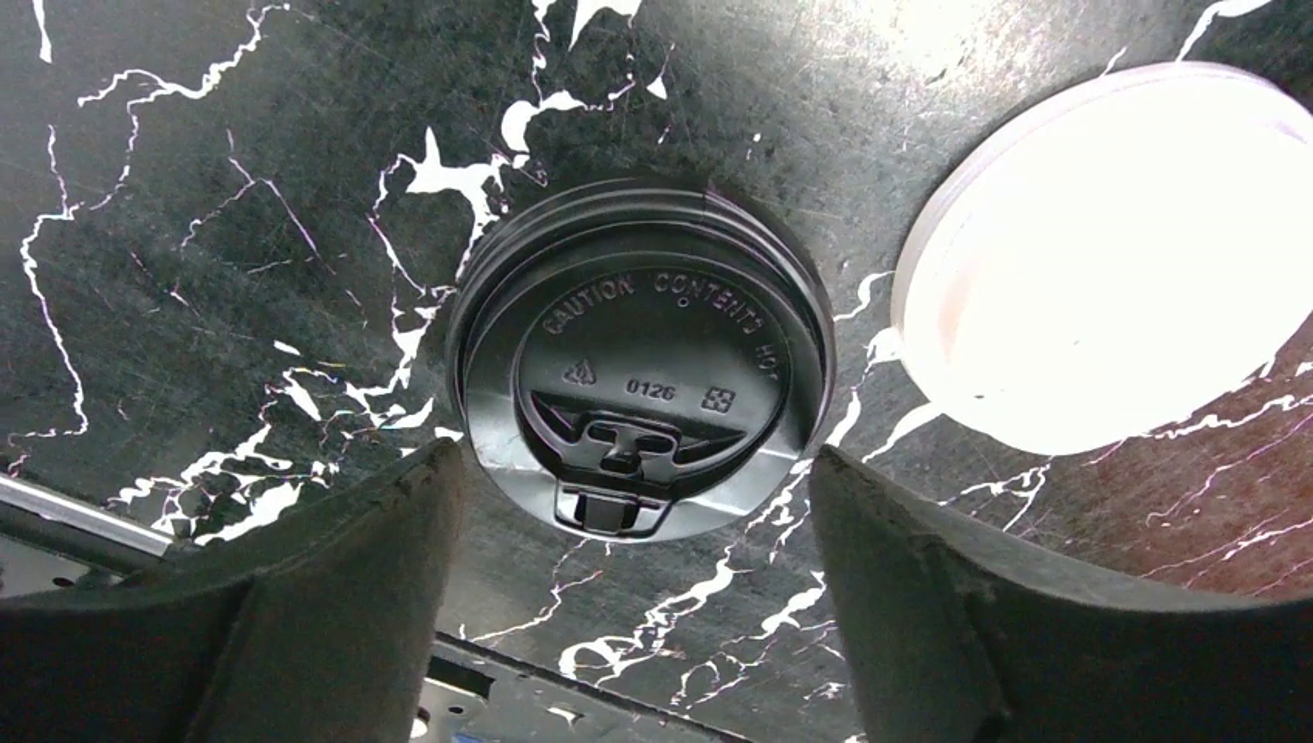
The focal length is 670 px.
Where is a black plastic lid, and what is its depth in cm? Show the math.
Location: (640, 356)
Opposite edges: (452, 359), (832, 359)
Apparent span = 832 - 452 = 380 px
Real span ≈ 8.1 cm
Depth = focal length * real span / apparent span = 670 * 8.1 / 380 = 14.3 cm
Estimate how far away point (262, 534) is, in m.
0.092
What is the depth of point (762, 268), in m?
0.133
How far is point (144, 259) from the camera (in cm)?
14.9
